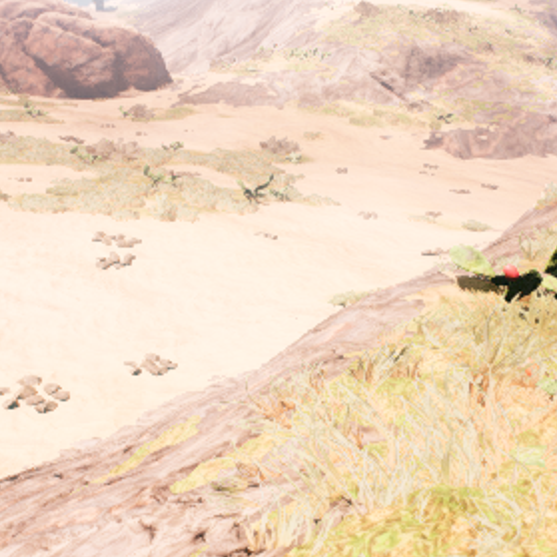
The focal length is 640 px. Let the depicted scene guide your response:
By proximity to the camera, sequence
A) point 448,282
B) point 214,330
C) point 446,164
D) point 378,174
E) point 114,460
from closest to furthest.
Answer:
point 114,460
point 448,282
point 214,330
point 378,174
point 446,164

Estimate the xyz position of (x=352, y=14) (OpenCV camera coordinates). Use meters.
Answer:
(4.18, -14.54, 36.12)

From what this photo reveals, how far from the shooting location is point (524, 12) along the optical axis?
44997 millimetres

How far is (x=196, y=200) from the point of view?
14160 mm

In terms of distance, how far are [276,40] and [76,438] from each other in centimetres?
3599

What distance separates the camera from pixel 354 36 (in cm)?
3278

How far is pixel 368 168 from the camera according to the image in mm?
21729

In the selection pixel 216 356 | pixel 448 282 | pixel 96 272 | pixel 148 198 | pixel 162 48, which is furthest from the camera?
pixel 162 48

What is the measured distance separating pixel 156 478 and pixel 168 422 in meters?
0.87

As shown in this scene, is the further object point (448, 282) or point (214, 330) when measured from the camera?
point (214, 330)

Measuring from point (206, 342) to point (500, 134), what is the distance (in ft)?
82.2

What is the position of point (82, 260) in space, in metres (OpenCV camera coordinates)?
(-2.97, -0.25, 9.98)

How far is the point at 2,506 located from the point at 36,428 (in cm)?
326

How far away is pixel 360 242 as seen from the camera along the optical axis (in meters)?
13.0

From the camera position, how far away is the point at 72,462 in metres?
2.94

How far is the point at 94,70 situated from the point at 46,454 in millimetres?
27036

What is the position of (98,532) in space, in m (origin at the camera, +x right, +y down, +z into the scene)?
(-0.41, 0.59, 1.48)

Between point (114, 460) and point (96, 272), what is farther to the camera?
point (96, 272)

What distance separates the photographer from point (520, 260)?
10.5 feet

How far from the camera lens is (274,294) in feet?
31.1

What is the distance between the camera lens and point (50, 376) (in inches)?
258

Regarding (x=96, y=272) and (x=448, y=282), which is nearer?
(x=448, y=282)

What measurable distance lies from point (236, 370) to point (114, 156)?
12613mm
